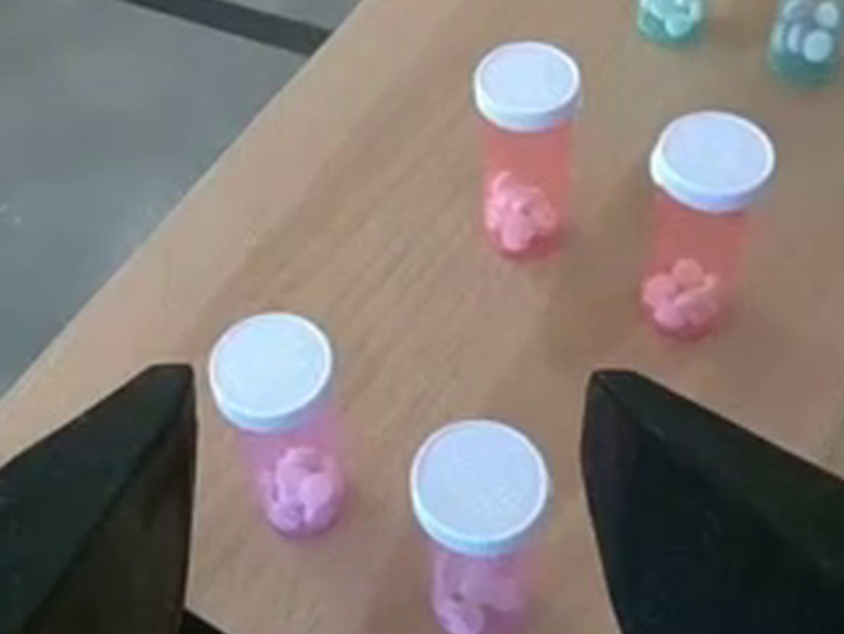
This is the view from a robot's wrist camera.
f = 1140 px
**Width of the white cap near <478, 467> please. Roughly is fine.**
1 inch.

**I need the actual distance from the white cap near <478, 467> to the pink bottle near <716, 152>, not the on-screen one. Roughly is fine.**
4 inches.

